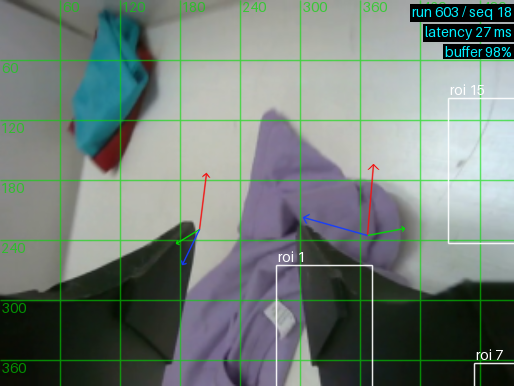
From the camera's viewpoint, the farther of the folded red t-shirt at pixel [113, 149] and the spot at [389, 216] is the folded red t-shirt at pixel [113, 149].
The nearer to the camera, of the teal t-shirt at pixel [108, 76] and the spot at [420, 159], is the spot at [420, 159].
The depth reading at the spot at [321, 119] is thirty-four centimetres.
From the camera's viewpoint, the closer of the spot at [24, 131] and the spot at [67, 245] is the spot at [24, 131].
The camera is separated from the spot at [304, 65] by thirty-six centimetres.
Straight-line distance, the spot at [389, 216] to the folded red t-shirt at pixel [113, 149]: fifty-four centimetres.
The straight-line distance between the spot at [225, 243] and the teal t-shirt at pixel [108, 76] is thirty-eight centimetres.
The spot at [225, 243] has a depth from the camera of forty-two centimetres.
